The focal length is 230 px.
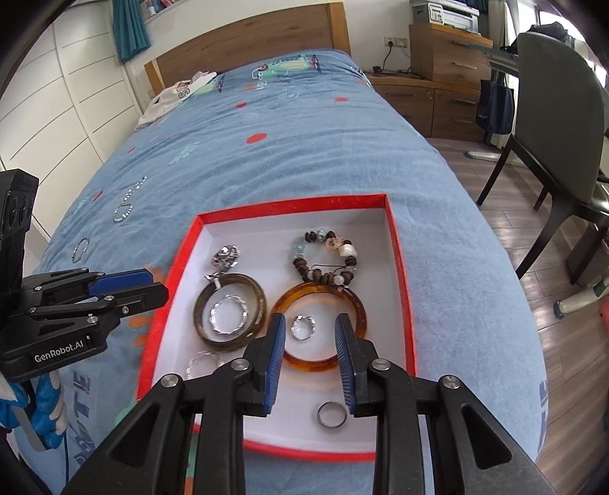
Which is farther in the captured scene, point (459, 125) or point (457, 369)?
point (459, 125)

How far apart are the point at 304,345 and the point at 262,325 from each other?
0.040 m

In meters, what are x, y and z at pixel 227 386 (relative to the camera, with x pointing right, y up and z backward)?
(-0.027, -0.041, -0.064)

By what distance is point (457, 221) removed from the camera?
8.81 inches

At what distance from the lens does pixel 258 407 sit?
0.207 ft

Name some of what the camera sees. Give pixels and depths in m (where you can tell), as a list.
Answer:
- dark ring [332,415]
- wooden dresser [445,76]
- small silver ring [303,326]
- red-rimmed white box [396,267]: 0.169 m
- silver chain [128,206]
- twisted silver hoop [229,317]

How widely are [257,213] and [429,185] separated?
0.216m

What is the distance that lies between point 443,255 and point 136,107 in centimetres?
244.3

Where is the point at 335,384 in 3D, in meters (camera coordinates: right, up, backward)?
(0.019, -0.089, -0.151)

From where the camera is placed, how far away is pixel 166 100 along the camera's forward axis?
40.65 inches

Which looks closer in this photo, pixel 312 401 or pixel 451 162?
pixel 312 401

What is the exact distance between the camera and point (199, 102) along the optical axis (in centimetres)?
93.2

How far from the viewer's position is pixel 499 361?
0.128 meters

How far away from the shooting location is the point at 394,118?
17.56 inches

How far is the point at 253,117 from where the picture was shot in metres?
0.538

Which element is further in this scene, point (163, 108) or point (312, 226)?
point (163, 108)

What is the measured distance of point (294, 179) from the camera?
0.299m

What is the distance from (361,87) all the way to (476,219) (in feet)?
2.531
